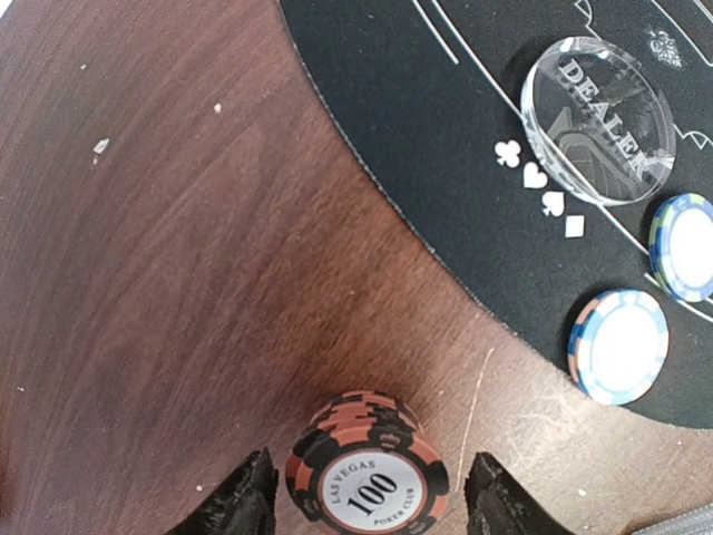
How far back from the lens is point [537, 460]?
11.6 centimeters
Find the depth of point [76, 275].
12.2 centimeters
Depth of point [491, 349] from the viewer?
11.5 centimeters
